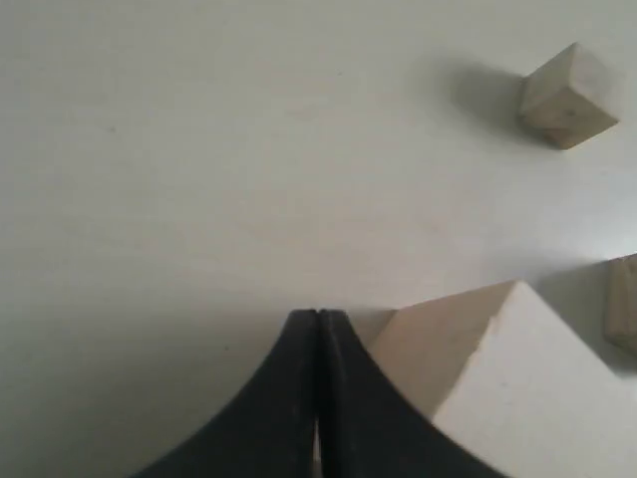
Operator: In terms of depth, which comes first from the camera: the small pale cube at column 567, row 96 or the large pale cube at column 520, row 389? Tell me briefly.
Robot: The large pale cube, it seems.
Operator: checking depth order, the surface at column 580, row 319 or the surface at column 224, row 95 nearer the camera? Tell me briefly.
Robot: The closer one is the surface at column 224, row 95.
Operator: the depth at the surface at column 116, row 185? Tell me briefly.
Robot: The depth is 20 centimeters.
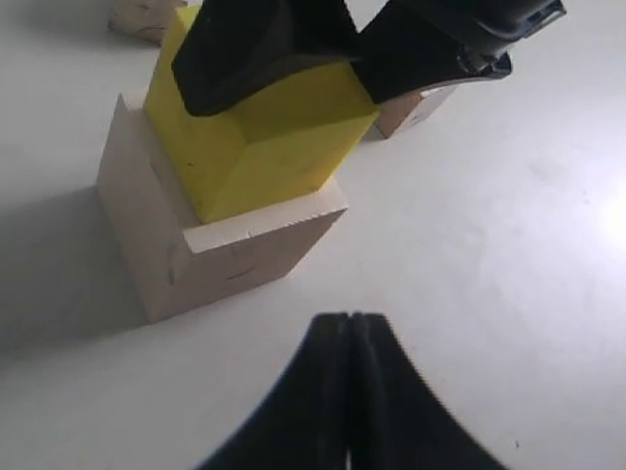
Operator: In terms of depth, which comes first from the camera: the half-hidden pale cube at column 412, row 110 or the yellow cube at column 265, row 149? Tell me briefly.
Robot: The yellow cube, it seems.
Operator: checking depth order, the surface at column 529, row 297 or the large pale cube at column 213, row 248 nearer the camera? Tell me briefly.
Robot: The closer one is the large pale cube at column 213, row 248.
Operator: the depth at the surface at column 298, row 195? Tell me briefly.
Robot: The depth is 28 centimeters.
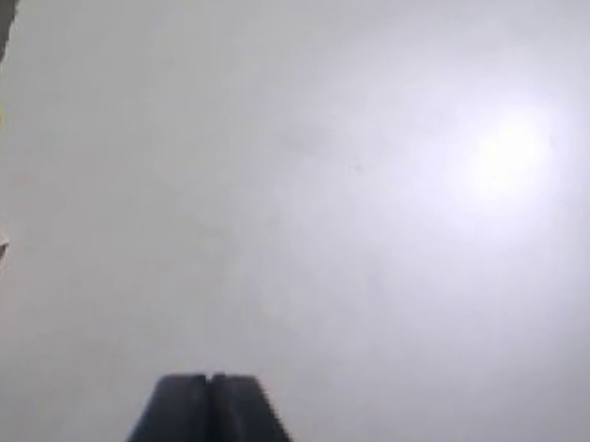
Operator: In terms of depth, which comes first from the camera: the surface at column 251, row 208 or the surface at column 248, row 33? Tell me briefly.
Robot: The surface at column 251, row 208, it seems.
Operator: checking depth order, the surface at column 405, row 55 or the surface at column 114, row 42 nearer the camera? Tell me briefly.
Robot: The closer one is the surface at column 114, row 42.
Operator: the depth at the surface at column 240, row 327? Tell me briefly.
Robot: The depth is 43 centimeters.
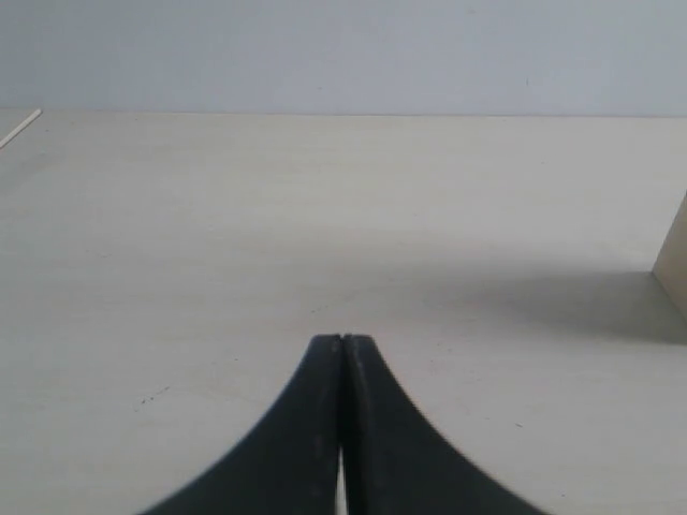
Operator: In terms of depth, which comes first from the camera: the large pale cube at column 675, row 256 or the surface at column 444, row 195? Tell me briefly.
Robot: The large pale cube at column 675, row 256, it seems.
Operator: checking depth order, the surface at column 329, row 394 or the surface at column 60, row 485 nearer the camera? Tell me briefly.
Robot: The closer one is the surface at column 329, row 394.
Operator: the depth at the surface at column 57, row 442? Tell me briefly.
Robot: The depth is 29 centimeters.
